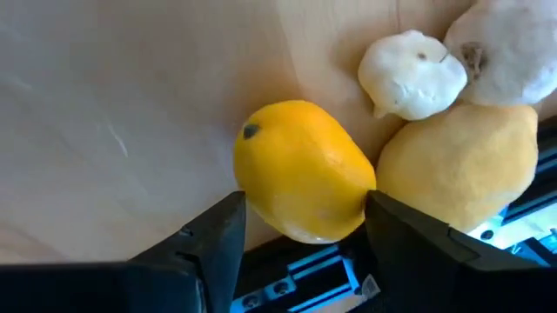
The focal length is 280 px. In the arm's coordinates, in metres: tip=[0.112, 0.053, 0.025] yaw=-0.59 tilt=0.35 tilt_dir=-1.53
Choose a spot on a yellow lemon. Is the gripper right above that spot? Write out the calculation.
Yellow lemon: at (305, 173)
Going straight down, the gripper lands at: (305, 203)
Offset right in the image ~ 0.000 m
Offset up in the image ~ 0.013 m
Image right, in the arm's axes = (cos(yaw), sin(yaw)) = (cos(-0.59), sin(-0.59)) = (0.831, -0.556)
Image up, in the arm's axes = (-sin(yaw), cos(yaw)) = (0.556, 0.831)
Move = offset right * image right + offset up * image up = 0.000 * (0.831, -0.556) + 0.013 * (0.556, 0.831) = (0.007, 0.011) m
New position = tip + move = (0.112, 0.053) + (0.007, 0.011) = (0.119, 0.064) m
Distance to move = sqrt(0.007**2 + 0.011**2) = 0.013 m
Lined up (within 0.02 m)? 0.013 < 0.02, so yes
